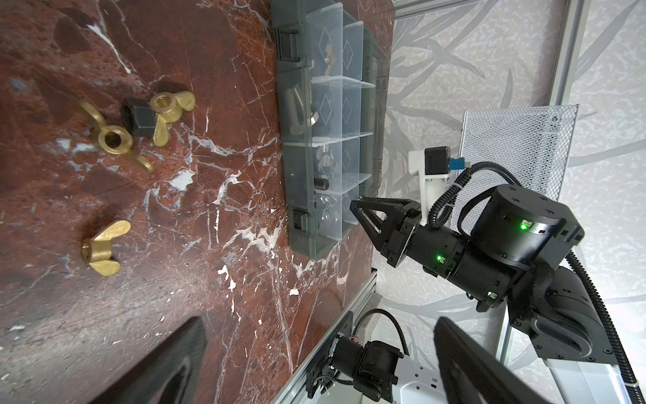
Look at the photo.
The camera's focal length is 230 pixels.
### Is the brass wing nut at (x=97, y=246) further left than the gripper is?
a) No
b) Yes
b

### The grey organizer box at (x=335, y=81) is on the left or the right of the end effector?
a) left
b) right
b

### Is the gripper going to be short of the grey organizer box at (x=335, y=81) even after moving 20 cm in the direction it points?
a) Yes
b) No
a

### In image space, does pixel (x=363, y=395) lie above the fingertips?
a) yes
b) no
b

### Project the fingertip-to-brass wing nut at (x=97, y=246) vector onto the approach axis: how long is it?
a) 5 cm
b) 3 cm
a

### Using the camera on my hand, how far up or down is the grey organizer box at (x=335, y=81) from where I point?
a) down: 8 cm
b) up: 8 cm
b

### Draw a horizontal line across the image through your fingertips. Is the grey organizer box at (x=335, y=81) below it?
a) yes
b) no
b

